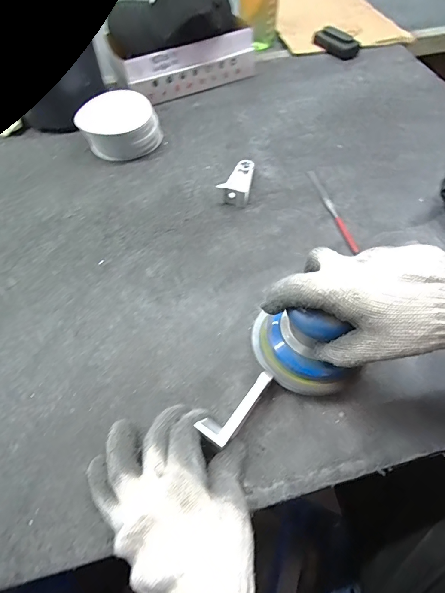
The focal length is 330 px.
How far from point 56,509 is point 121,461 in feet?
0.26

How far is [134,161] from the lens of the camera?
1.843 feet

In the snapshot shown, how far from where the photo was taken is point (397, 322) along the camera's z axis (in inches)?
9.71

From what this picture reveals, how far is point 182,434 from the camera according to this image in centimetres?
28.5

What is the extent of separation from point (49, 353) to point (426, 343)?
1.230 feet

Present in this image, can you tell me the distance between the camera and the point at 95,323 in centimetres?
40.0

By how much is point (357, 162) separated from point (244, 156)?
19.1 centimetres

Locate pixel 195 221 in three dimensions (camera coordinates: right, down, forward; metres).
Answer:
(-0.039, -0.110, 0.490)

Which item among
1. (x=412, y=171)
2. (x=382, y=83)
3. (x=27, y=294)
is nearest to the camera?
(x=27, y=294)

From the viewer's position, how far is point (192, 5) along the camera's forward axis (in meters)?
0.55

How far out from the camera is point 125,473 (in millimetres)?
278

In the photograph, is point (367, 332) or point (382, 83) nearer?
point (367, 332)

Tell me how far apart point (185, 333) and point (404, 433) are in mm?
251

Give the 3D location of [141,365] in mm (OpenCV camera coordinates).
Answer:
(-89, 77, 371)

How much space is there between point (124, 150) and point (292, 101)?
35.0 centimetres

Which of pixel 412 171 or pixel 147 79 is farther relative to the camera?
pixel 147 79

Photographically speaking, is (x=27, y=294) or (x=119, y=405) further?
(x=27, y=294)

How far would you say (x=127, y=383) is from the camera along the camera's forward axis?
1.183 ft

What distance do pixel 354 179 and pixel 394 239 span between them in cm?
13.1

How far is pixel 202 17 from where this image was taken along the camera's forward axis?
550mm

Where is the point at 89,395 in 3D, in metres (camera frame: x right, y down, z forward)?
(-0.141, 0.106, 0.354)

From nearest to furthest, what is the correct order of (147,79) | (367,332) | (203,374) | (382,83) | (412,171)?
(367,332)
(203,374)
(412,171)
(147,79)
(382,83)

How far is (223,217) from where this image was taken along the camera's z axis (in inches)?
19.39
